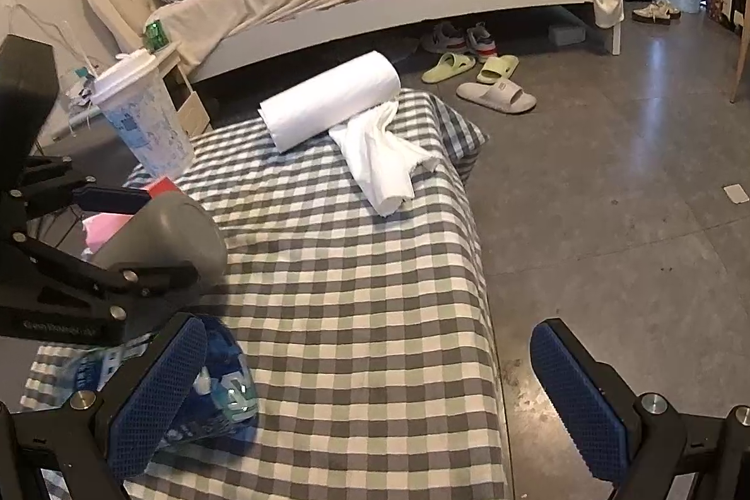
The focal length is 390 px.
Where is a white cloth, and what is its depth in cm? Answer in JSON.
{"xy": [383, 161], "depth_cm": 28.3}
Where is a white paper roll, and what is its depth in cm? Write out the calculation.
Position in the image: (365, 81)
Opposite edges: (268, 129), (393, 67)
Size in pixels = sqrt((393 - 268)**2 + (129 - 67)**2) = 140 px
Actual size ~ 13.4 cm
Distance from the camera = focal length * actual size / size in pixels = 390 * 13.4 / 140 = 37.3 cm
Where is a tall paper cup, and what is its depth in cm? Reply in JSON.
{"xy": [130, 95], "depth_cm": 32.6}
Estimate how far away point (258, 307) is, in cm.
24.9
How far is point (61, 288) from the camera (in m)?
0.123
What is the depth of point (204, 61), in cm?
143.9
